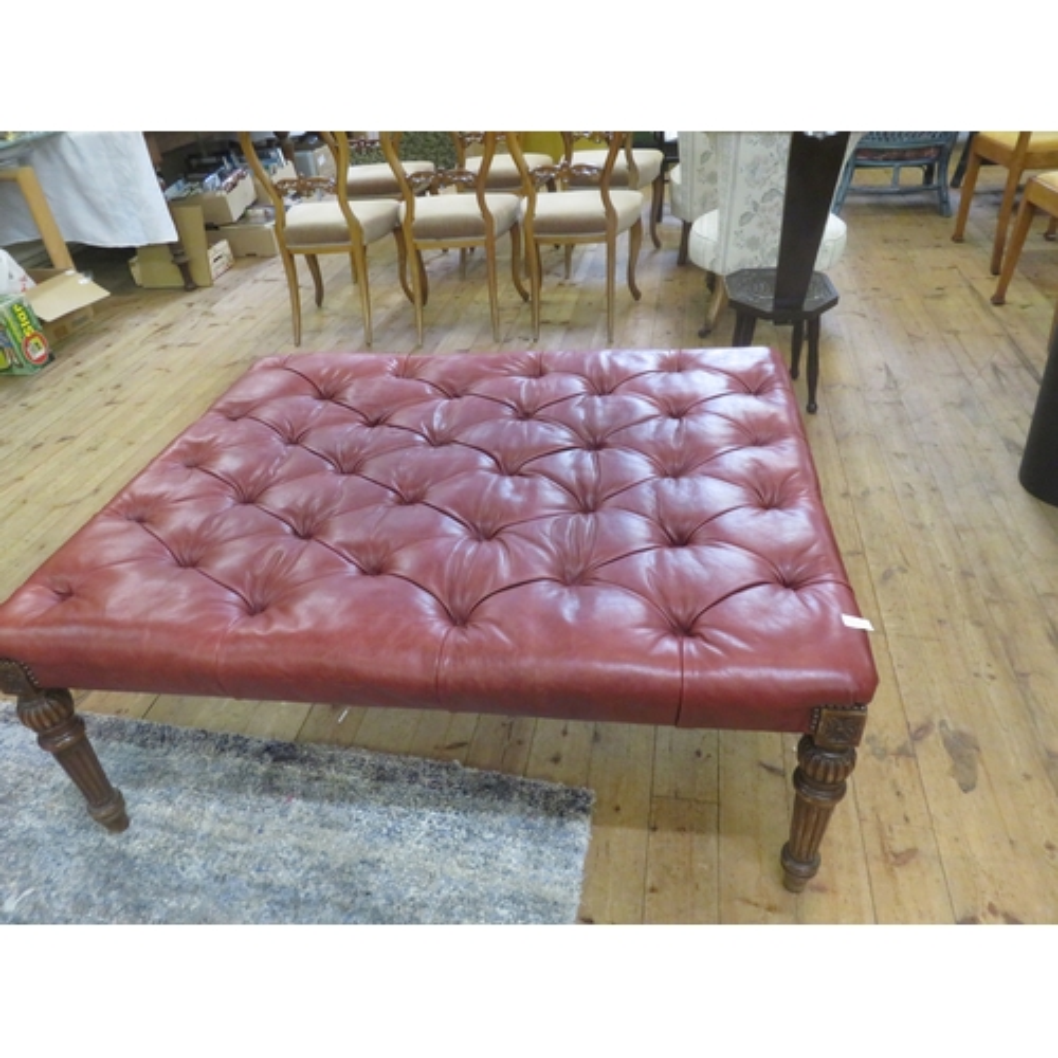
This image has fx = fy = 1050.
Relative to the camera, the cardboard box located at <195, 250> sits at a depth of 13.8 ft.
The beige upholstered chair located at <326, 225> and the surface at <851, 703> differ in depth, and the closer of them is the surface at <851, 703>.
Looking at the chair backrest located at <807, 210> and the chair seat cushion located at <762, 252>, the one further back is the chair seat cushion.
